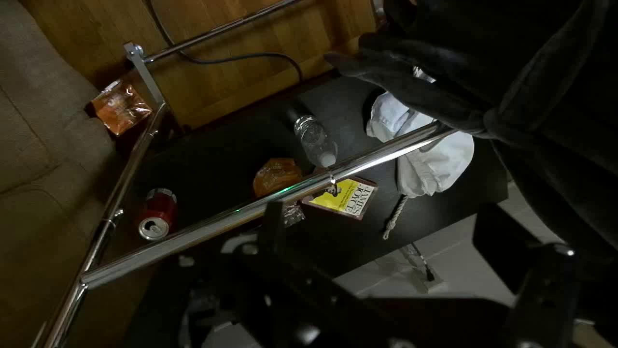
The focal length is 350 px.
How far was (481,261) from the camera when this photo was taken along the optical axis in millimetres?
1352

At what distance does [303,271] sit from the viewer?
0.317 feet

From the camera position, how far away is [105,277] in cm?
38.7

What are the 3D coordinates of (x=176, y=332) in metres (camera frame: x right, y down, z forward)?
(-0.031, 0.036, 0.081)

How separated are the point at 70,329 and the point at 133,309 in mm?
640

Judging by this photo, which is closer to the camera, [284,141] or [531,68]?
[531,68]

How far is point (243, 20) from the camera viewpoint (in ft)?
3.409

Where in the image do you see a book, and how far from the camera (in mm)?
(345,195), 903 mm

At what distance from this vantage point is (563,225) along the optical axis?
31.9 cm

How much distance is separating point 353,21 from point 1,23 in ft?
3.042

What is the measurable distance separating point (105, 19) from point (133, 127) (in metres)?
0.311

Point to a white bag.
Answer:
[434,165]

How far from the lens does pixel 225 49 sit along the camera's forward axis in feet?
3.658

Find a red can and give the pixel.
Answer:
[159, 213]

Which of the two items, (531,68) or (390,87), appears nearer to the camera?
(531,68)

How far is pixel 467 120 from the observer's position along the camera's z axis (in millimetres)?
369

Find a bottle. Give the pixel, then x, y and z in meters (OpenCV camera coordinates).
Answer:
(316, 140), at (0.010, -0.070, 0.715)

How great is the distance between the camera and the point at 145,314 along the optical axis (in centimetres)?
8.6

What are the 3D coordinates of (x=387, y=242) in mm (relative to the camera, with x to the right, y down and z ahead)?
(222, 195, 1029)

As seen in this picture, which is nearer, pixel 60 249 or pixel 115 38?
pixel 60 249

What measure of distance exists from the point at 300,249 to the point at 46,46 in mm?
862

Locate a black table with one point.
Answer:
(217, 126)
